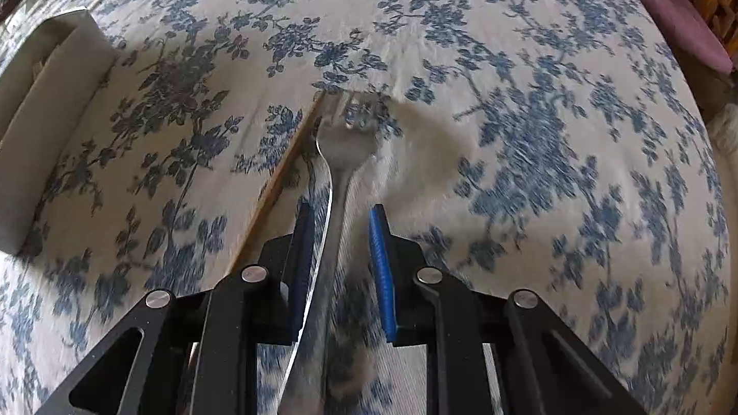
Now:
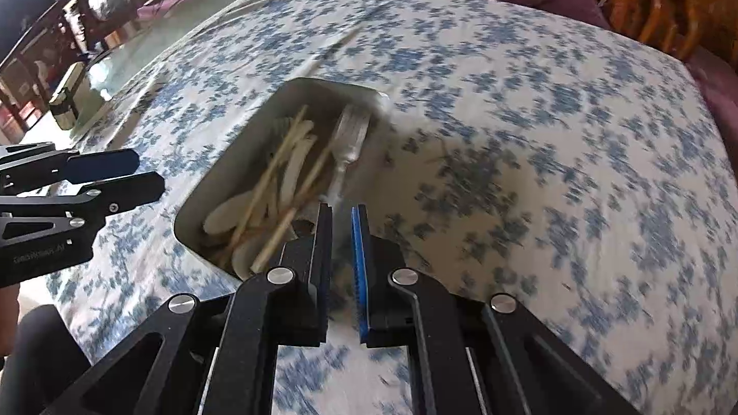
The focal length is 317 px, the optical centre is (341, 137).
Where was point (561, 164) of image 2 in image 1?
[323, 39]
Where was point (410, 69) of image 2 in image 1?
out of view
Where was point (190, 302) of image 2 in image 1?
on the gripper
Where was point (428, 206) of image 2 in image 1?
[119, 126]
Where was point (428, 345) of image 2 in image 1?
on the gripper
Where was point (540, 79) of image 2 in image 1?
out of view
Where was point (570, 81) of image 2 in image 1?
out of view
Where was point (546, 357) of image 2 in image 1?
on the gripper
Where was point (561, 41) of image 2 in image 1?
out of view
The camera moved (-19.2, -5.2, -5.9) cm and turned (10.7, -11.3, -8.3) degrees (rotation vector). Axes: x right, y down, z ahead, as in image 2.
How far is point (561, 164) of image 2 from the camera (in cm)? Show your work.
Same point in image 1: (323, 39)
Lens distortion: too large to triangulate
Depth ≈ 26.9 cm
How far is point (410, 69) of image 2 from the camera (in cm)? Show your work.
Same point in image 1: out of view, so can't triangulate
Depth ≈ 41.0 cm
